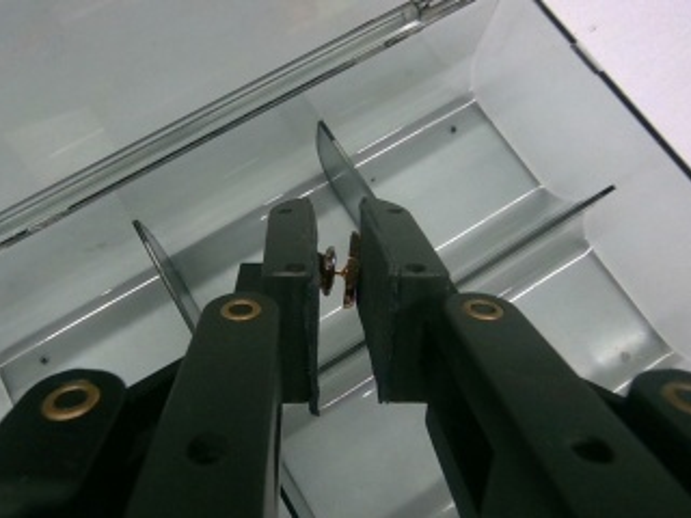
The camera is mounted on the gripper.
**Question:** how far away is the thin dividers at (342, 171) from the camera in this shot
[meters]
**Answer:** 0.141 meters

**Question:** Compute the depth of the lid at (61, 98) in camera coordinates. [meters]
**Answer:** 0.156 meters

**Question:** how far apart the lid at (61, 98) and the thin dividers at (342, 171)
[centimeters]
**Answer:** 10.5 centimeters

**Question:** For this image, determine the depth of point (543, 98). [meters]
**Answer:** 0.141 meters

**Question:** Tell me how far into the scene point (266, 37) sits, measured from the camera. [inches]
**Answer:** 6.7 inches

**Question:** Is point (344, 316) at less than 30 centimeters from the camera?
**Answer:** Yep

